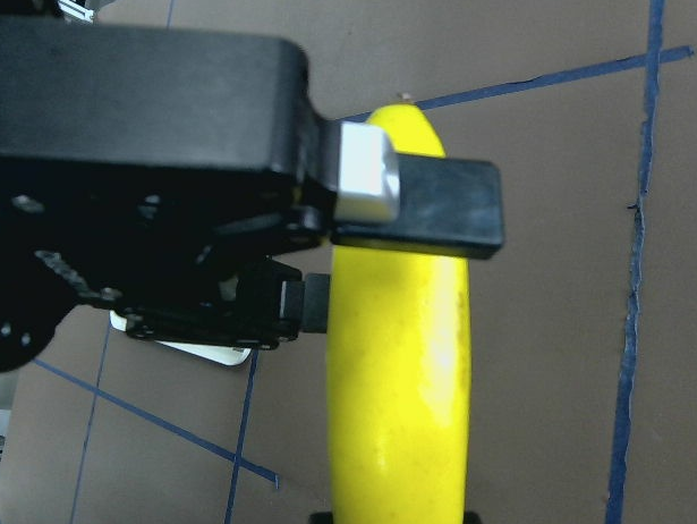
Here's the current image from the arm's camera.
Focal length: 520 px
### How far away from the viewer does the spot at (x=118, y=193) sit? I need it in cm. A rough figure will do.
9 centimeters.

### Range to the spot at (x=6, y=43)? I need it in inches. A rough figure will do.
3 inches.

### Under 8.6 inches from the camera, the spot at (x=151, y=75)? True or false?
True.

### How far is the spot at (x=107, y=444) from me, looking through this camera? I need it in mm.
821 millimeters.

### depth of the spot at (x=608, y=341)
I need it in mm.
367 millimeters.

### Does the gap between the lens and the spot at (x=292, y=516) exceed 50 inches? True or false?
False.

